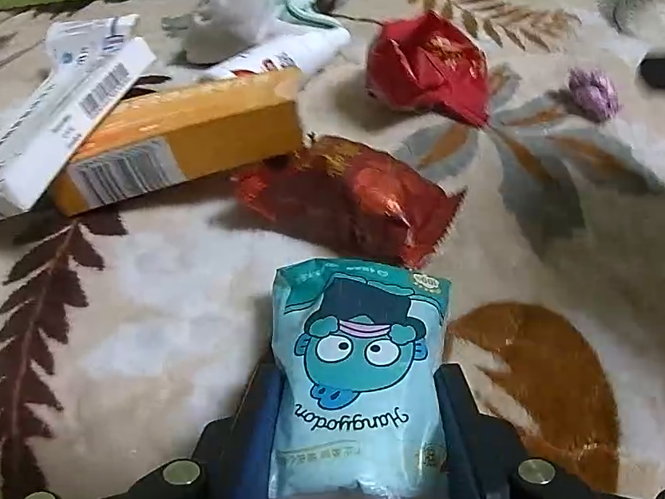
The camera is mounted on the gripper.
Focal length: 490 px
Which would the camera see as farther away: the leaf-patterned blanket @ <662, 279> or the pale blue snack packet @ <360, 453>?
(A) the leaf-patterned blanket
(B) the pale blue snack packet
(A)

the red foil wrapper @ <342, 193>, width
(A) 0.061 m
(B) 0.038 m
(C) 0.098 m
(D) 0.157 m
(B)

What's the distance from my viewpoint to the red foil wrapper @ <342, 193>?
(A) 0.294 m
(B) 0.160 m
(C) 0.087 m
(B)

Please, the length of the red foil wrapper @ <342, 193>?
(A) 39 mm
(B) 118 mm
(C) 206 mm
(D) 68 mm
(D)

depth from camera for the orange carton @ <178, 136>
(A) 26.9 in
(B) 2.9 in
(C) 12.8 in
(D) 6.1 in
(D)

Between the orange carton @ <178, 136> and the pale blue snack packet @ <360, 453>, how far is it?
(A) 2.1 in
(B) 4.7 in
(B)

